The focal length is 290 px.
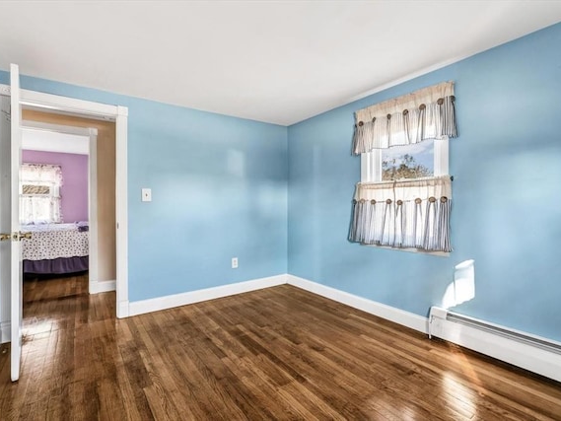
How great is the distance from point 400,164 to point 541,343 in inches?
65.2

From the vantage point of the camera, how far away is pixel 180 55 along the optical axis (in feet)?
7.02

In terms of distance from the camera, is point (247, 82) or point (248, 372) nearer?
point (248, 372)

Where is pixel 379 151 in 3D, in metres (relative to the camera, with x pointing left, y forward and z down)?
(-1.01, 2.99, -0.61)

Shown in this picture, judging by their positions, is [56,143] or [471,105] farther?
[56,143]

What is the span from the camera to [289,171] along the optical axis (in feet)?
13.5

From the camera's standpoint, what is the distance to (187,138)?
3.24 meters

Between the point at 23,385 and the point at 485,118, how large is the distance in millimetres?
3611

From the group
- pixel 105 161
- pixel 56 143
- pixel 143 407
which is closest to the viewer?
pixel 143 407

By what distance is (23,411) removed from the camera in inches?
59.7

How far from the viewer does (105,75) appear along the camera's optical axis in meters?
2.43

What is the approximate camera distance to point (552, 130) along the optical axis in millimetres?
1883

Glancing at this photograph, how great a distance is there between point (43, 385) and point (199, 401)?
1.01 m

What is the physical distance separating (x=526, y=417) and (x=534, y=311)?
0.71m

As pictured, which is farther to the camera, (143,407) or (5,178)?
(5,178)

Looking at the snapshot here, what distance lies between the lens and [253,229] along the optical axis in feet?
12.5

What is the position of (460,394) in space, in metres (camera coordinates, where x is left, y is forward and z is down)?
(-1.06, 1.73, 1.08)

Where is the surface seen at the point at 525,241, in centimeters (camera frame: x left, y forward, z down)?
(-165, 199, 21)

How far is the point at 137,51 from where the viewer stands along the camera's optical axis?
6.83ft

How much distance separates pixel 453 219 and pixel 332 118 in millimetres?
1744

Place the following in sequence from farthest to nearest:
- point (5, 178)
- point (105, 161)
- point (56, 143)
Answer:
point (56, 143) → point (105, 161) → point (5, 178)

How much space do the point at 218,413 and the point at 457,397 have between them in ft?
4.50

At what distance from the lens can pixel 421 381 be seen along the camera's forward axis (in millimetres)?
1861
